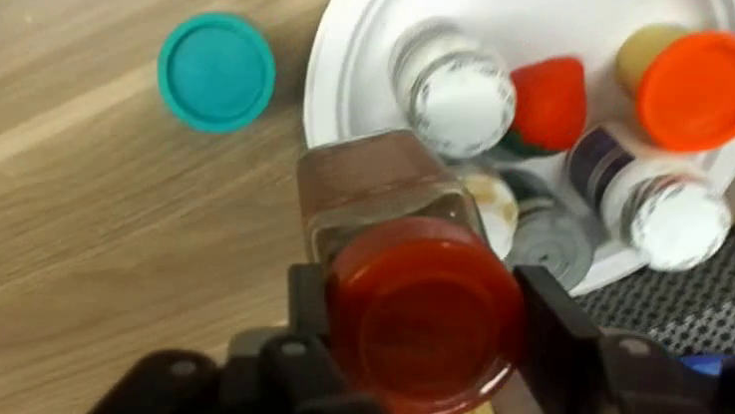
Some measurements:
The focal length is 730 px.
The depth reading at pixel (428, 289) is 15.4 centimetres.
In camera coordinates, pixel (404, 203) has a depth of 17.8 centimetres.
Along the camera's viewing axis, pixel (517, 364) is 16.3 centimetres out.
